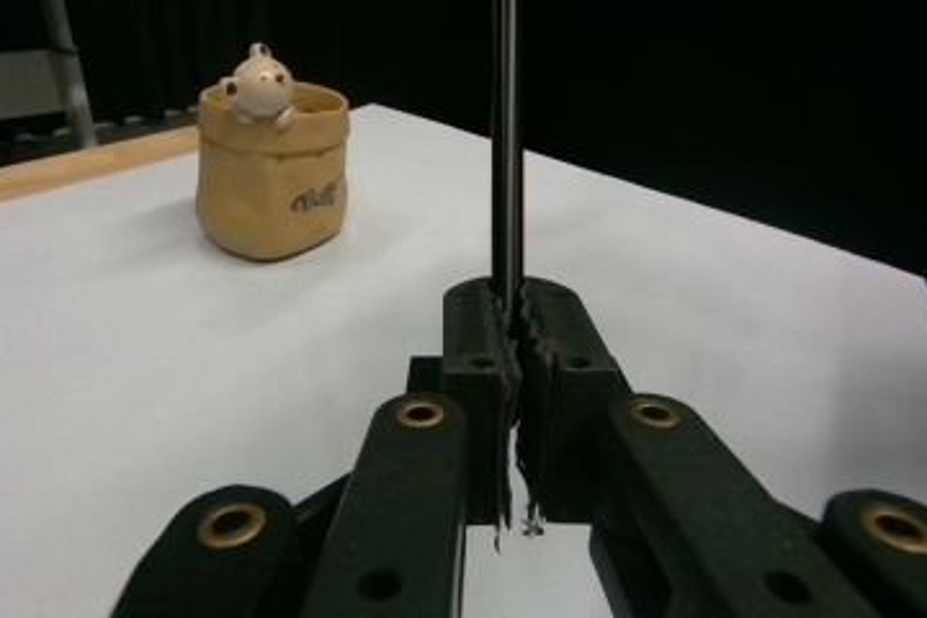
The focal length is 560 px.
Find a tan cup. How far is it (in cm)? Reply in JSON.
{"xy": [274, 173], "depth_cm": 27.8}
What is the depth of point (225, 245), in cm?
29.9
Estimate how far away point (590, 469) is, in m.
0.078
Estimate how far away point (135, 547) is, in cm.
16.6
